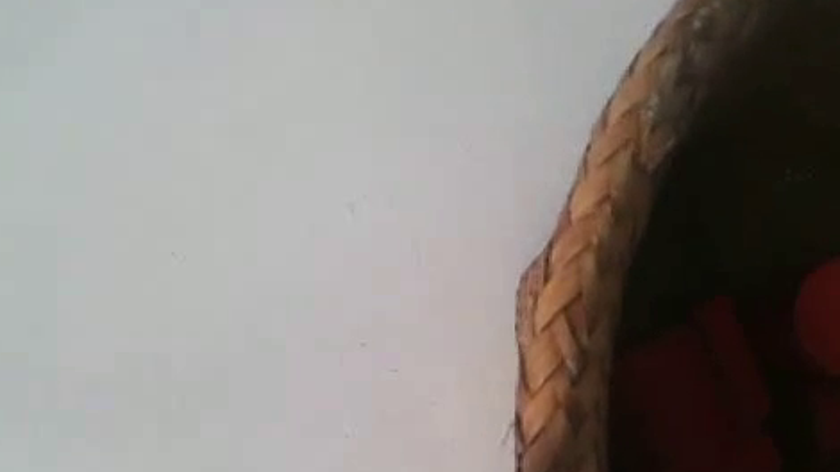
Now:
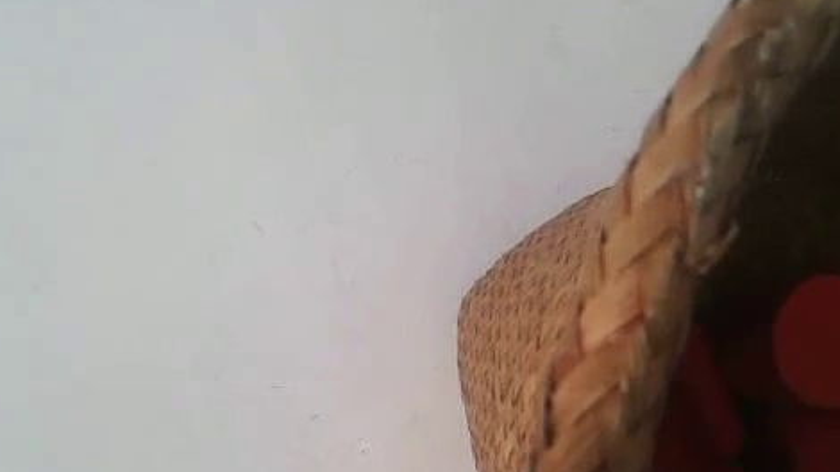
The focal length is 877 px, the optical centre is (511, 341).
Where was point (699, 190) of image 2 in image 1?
[650, 113]
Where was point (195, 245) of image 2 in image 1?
[299, 220]
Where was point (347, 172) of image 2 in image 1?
[426, 161]
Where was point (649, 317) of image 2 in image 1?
[614, 197]
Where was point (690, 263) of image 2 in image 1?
[643, 160]
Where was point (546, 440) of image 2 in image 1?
[543, 281]
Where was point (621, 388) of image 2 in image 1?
[592, 244]
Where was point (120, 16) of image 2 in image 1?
[245, 31]
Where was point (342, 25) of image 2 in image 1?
[425, 38]
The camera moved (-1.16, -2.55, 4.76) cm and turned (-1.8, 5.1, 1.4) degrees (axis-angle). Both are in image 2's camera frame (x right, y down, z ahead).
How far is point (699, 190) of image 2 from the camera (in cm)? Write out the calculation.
Same point in image 1: (650, 113)
Lens distortion: small
Corrected for the turn = (650, 113) rotated by (1.8, -5.1, -1.4) degrees = (566, 83)
Disparity in x = 566 - 699 = -133 px
Pixels from centre = 566 - 511 = 55 px
Depth = (focal length · move right - pixels from centre · move ahead) / disparity = (877 · (-1.16) - 55 · 4.76) / (-133) = (-1017.32 - 261.8) / (-133) = -1279.12 / (-133) = 9.6 cm
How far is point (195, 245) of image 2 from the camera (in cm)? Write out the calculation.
Same point in image 1: (299, 220)
Lens distortion: small
Corrected for the turn = (299, 220) rotated by (1.8, -5.1, -1.4) degrees = (210, 195)
Disparity in y = 195 - 245 = -50 px
Pixels from centre = 195 - 341 = -146 px
Depth = (focal length · move down - pixels from centre · move ahead) / disparity = (877 · (-2.55) - (-146) · 4.76) / (-50) = (-2236.35 - (-694.96)) / (-50) = -1541.39 / (-50) = 30.8 cm
